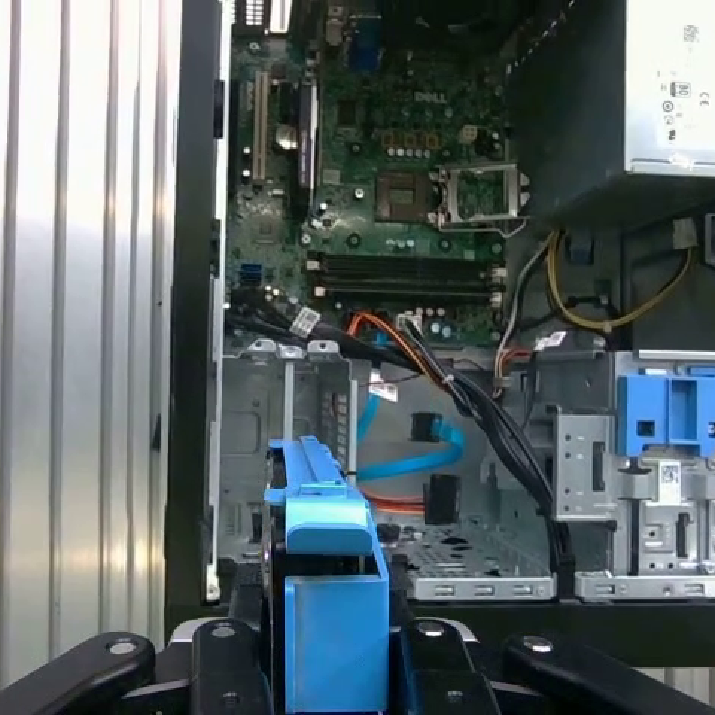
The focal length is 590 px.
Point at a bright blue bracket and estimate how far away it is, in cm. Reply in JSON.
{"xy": [700, 410], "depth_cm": 32.7}
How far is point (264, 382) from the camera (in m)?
0.479
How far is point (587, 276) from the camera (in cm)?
49.5
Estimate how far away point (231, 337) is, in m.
0.458
